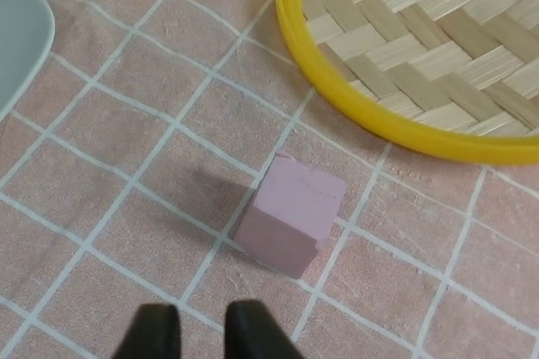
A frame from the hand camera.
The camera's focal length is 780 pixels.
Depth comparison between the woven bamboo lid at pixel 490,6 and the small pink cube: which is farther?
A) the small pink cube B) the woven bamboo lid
B
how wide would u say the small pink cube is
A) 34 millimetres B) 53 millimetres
A
